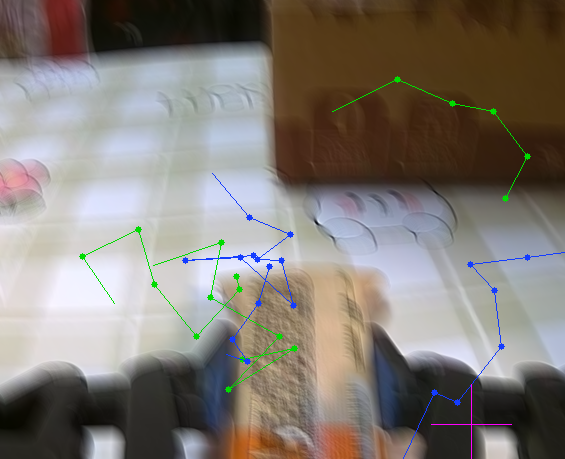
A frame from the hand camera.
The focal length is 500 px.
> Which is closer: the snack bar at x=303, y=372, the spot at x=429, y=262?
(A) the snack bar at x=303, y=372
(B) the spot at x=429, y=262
(A)
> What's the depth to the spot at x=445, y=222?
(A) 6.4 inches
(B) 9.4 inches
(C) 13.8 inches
(B)
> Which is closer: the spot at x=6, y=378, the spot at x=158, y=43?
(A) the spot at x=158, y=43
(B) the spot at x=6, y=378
(B)
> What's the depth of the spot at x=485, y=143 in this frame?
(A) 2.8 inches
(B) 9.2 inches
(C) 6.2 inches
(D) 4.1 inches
(B)
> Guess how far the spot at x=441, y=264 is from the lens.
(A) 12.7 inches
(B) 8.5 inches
(B)
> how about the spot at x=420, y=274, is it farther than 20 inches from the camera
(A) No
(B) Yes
(A)
